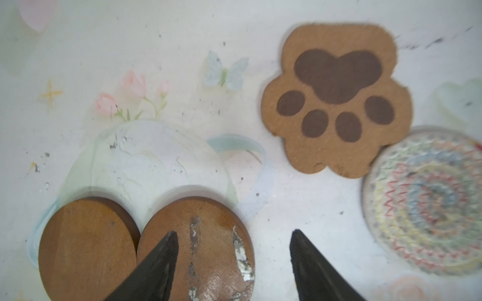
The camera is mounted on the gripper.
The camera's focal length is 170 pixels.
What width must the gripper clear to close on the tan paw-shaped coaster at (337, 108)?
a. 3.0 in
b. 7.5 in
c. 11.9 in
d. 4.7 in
d
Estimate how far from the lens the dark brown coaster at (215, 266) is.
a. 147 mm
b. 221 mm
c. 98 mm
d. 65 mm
a
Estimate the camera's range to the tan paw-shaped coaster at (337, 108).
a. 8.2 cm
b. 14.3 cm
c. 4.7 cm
b
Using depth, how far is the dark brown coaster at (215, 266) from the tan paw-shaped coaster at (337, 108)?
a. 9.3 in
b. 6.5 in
b
